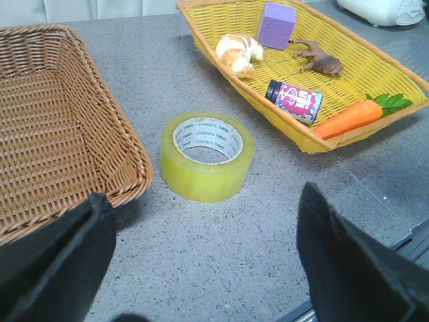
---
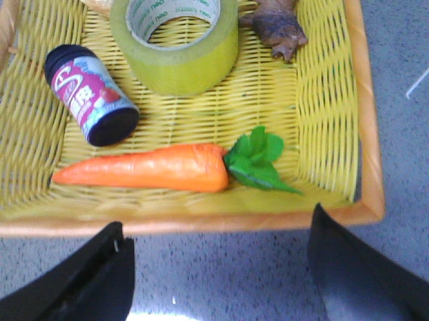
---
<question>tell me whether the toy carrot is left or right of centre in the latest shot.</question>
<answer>left</answer>
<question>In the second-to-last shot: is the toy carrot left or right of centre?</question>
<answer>right</answer>
